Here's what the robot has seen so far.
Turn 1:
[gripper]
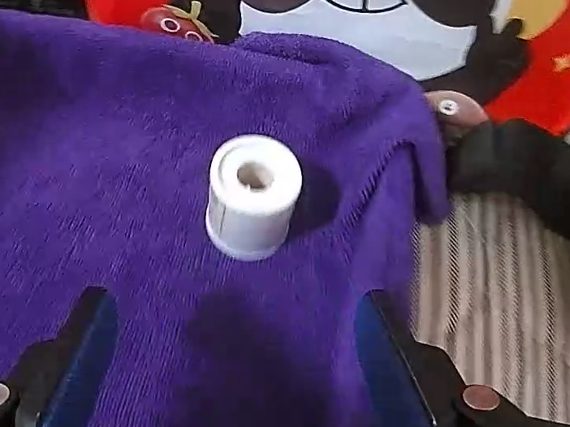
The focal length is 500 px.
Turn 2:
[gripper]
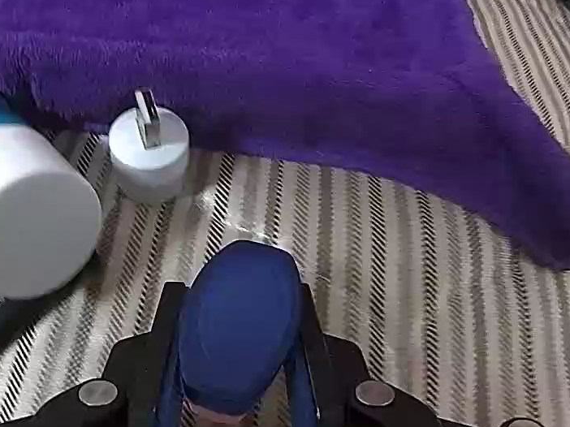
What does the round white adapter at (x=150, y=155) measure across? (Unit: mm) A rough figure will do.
~27 millimetres.
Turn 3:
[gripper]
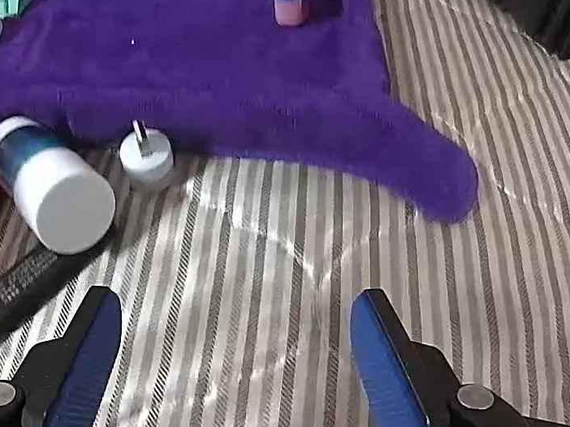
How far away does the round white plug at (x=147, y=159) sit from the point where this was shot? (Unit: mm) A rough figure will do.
~215 millimetres.
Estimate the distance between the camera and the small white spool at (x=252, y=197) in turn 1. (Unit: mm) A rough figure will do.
~150 millimetres.
